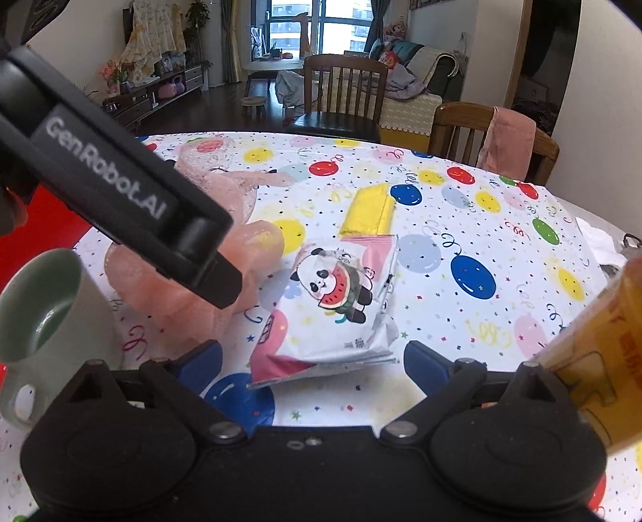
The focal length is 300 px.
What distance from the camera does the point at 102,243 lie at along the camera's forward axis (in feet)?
0.83

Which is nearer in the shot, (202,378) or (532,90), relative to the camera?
(202,378)

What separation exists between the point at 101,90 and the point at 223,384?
325.7cm

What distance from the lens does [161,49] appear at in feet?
7.98

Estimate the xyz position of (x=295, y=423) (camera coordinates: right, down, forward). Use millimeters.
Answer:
(-11, 84, 155)

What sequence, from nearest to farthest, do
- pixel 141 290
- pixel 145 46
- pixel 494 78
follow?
pixel 141 290, pixel 494 78, pixel 145 46

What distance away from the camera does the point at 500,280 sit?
0.774 feet

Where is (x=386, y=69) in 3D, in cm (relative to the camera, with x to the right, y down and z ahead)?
(35.8, -102.9, 122.2)

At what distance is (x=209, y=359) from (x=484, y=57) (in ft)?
6.42

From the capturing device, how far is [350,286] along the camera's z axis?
189 millimetres

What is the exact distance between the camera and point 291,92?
6.579 ft

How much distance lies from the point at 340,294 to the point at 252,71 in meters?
3.09

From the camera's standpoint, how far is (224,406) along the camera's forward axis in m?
0.16

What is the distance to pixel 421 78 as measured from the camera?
1.43 metres

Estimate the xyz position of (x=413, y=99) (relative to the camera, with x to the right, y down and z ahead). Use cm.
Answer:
(53.9, -95.1, 137.2)

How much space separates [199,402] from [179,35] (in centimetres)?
432.6

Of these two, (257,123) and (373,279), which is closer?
(373,279)

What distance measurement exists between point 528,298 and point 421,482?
25.0 cm

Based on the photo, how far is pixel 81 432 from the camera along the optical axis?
46mm

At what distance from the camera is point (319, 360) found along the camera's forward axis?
0.14 metres

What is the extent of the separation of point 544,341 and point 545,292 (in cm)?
6.2

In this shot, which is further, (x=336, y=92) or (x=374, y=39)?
(x=374, y=39)

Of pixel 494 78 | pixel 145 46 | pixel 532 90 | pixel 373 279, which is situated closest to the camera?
pixel 373 279
